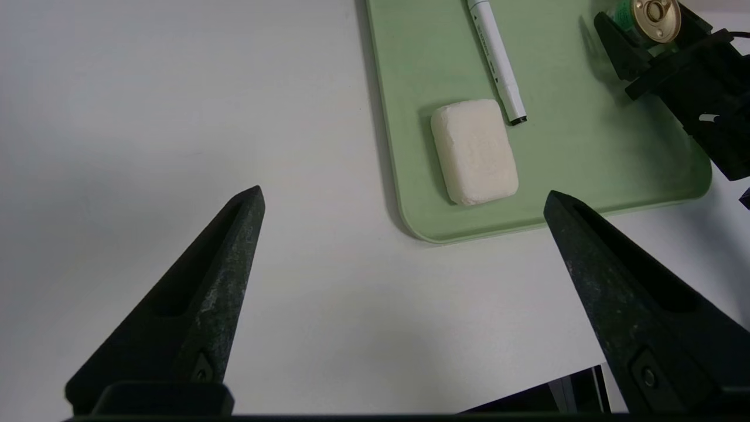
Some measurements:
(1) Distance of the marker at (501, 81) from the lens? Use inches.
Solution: Approximately 13.6 inches.
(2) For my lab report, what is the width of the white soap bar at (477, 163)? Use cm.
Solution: It measures about 6.2 centimeters.
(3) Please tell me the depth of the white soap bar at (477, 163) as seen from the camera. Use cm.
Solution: It's about 30.9 centimeters away.
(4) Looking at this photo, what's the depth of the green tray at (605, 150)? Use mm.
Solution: It's about 389 millimeters away.
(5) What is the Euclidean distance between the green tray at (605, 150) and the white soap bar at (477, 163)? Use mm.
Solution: Just about 176 millimeters.
